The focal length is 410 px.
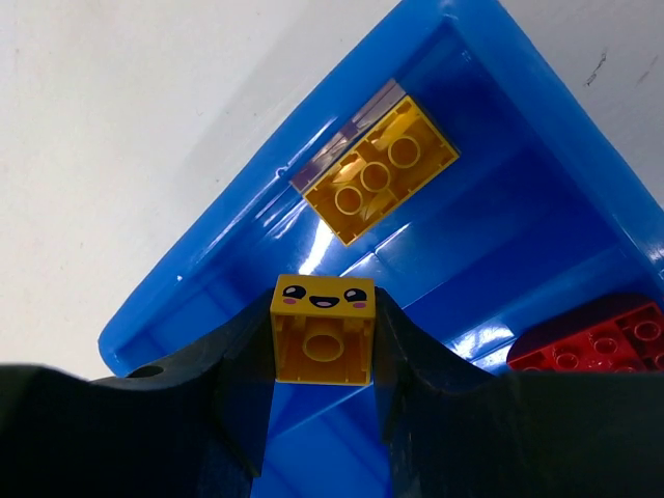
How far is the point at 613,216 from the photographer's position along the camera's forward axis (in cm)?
9.7

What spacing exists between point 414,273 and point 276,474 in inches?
4.74

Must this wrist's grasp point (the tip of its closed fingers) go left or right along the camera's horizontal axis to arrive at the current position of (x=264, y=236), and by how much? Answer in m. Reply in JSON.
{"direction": "left", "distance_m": 0.037}

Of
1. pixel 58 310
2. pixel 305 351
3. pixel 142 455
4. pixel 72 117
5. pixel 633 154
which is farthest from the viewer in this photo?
pixel 58 310

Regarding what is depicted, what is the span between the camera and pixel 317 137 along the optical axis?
0.379ft

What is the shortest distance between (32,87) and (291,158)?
223 millimetres

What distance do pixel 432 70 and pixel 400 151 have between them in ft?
0.118

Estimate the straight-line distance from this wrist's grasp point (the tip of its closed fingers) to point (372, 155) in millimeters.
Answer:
63

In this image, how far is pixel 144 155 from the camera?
23.6cm

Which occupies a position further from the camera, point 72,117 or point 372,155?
point 72,117

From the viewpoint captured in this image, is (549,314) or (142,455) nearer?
(142,455)

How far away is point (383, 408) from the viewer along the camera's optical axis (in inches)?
3.67

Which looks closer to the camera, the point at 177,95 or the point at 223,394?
the point at 223,394

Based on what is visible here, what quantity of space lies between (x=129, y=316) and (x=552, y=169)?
7.31 inches

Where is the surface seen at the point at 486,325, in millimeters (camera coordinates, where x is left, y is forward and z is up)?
(-72, 202, -39)

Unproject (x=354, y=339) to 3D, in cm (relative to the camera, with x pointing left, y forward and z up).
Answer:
(-0.4, 13.5, -3.1)

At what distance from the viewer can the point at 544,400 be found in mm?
33

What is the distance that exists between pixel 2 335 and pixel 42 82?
0.231 metres

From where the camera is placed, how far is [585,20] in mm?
154

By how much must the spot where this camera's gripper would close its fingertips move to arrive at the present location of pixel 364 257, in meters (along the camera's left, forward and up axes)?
(-0.018, 0.063, 0.013)

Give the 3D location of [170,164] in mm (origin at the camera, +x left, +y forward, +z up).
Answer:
(98, 233, 47)

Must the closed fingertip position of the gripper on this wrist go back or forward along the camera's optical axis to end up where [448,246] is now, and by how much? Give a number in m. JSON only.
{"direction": "forward", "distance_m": 0.046}

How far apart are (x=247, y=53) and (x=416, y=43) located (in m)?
0.125

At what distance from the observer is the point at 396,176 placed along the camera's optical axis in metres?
0.170

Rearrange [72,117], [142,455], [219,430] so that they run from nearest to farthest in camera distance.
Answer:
[142,455]
[219,430]
[72,117]

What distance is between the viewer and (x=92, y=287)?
28.9cm

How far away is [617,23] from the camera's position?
0.151 meters
